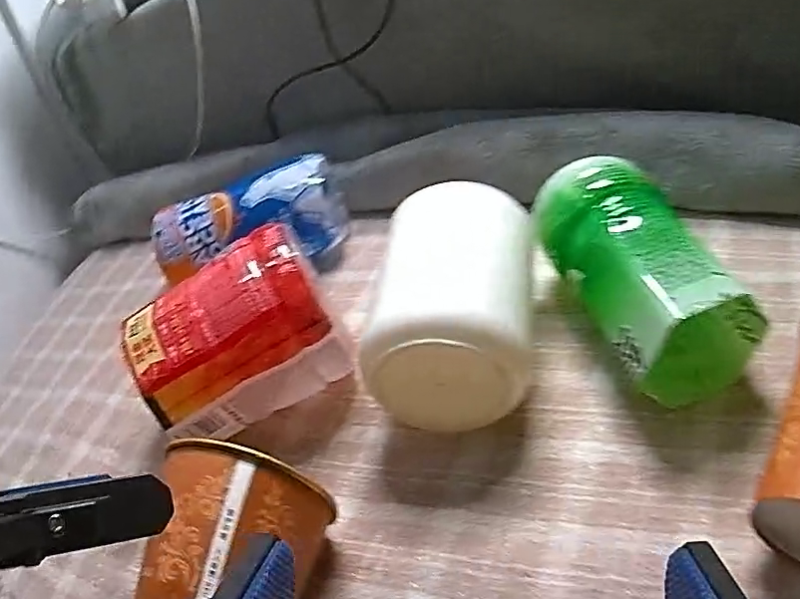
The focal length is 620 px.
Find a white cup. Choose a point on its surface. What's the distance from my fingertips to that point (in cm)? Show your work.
Where the fingertips would meet: pixel (479, 558), depth ≈ 12.9 cm
White cup: pixel (446, 345), depth ≈ 22.6 cm
Forward = object depth − fingertip depth = 22.6 − 12.9 = 9.7 cm
Right of the fingertips ≈ -1.1 cm
Down from the fingertips ≈ -5.3 cm
Total distance = √(forward² + right² + down²) = √(9.7² + (-1.1)² + (-5.3)²) = 11.1 cm
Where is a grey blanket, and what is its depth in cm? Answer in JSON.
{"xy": [711, 159], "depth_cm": 31.3}
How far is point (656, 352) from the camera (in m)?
0.221
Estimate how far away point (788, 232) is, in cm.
31.0
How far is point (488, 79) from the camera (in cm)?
36.6
